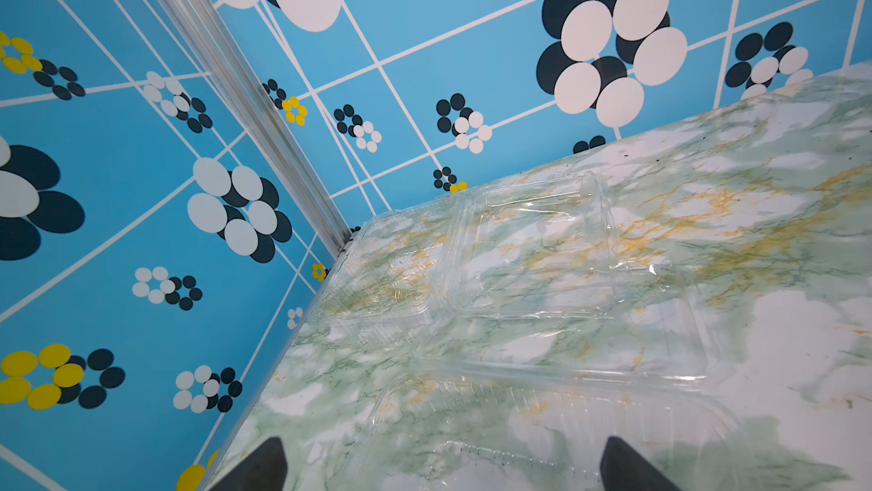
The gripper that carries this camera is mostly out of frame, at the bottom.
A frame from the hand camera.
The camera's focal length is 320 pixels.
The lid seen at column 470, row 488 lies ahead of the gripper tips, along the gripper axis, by 5.6cm.
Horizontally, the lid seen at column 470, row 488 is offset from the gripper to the right.
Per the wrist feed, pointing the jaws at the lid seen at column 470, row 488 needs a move down.
